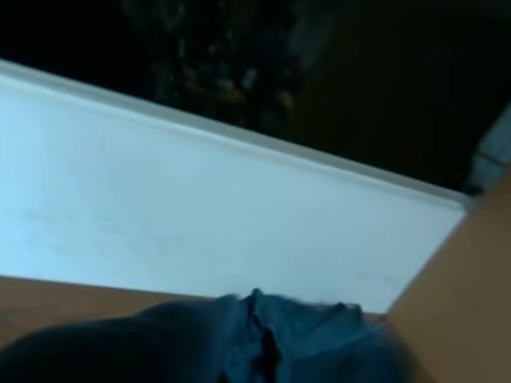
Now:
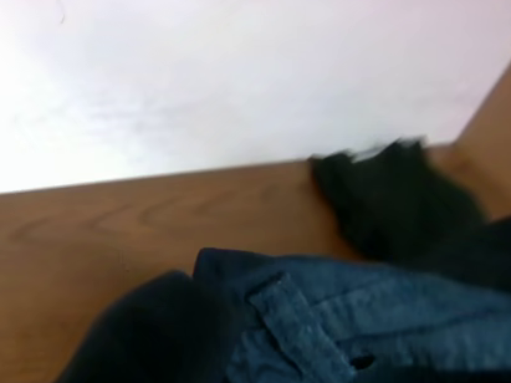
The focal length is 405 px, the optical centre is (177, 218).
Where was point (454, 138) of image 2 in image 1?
[384, 311]
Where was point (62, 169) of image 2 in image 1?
[54, 266]
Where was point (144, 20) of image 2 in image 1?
[162, 167]
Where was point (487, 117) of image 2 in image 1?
[410, 298]
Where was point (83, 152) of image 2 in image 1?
[78, 255]
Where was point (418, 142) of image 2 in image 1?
[358, 307]
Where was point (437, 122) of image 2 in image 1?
[371, 293]
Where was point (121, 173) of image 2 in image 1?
[103, 280]
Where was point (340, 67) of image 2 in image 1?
[302, 234]
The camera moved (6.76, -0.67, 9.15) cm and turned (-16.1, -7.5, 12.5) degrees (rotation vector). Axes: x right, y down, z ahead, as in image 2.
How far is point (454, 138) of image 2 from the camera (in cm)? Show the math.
Same point in image 1: (384, 311)
Lens distortion: small
With the camera's turn undone = (384, 311) rotated by (16.1, 7.5, -12.5) degrees = (458, 143)
Parallax in y = 143 - 138 = 5 px, too small to triangulate
Depth: about 95.5 cm
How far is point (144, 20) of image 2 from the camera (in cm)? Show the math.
Same point in image 1: (162, 167)
Lens distortion: small
With the camera's turn undone = (162, 167) rotated by (16.1, 7.5, -12.5) degrees = (191, 43)
Parallax in x = 191 - 144 = 47 px
Pixels from centre = 191 - 177 = 14 px
Depth = (focal length * move right - pixels from centre * move ahead) / parallax = (405 * 6.76 - 14 * 9.15) / 47 = (2737.8 - 128.1) / 47 = 2609.7 / 47 = 55.5 cm
